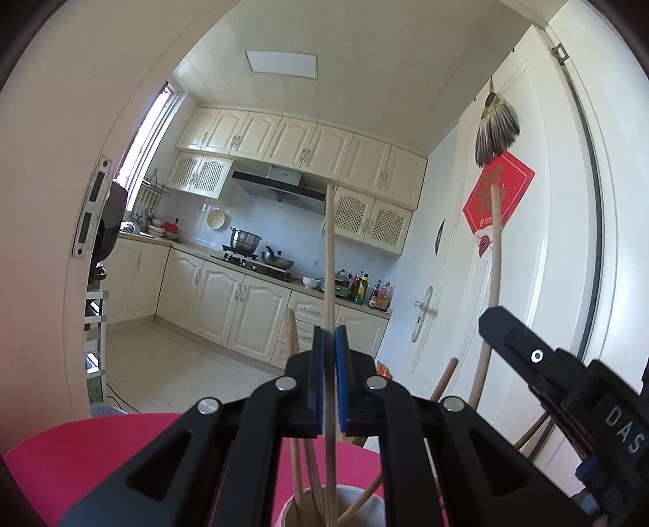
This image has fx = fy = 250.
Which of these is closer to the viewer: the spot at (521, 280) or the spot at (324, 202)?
spot at (521, 280)
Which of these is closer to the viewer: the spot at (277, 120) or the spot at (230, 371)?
spot at (230, 371)
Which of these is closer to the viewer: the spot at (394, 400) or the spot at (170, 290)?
spot at (394, 400)
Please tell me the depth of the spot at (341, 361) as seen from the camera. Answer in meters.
0.08
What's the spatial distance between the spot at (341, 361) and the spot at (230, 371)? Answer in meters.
1.93
